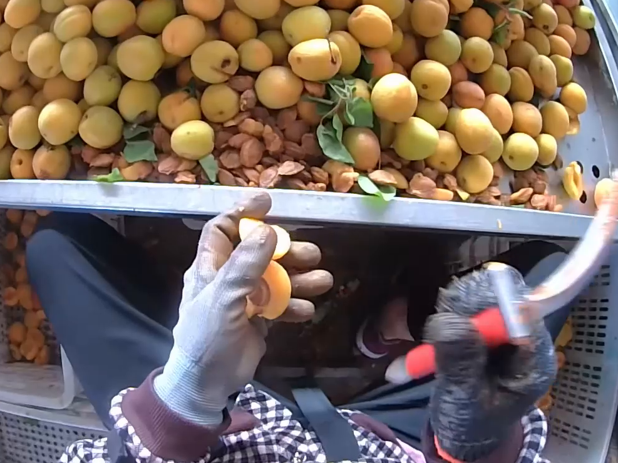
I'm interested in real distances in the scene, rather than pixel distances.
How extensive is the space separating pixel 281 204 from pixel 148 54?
0.188 m

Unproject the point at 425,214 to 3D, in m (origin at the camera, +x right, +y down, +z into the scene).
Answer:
(0.108, -0.016, 0.347)

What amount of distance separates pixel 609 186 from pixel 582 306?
408mm

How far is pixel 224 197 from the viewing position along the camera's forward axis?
33.0 centimetres

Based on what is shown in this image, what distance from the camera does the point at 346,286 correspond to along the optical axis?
76.6 cm

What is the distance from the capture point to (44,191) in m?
0.314

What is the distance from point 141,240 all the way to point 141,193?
490mm

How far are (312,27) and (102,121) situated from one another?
0.219 meters

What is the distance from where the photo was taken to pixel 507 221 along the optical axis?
1.161 feet

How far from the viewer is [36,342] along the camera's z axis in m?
0.664

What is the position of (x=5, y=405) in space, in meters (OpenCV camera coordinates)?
(-0.472, 0.285, 0.421)

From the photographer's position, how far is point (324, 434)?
12.13 inches

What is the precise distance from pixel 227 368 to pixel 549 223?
1.177ft

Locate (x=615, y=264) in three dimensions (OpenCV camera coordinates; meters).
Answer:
(0.636, 0.070, 0.602)

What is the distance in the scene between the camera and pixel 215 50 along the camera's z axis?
1.039 feet

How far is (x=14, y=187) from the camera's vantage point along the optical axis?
0.310 meters

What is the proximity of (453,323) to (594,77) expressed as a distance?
57.8 centimetres

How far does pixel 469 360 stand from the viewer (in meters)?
0.157
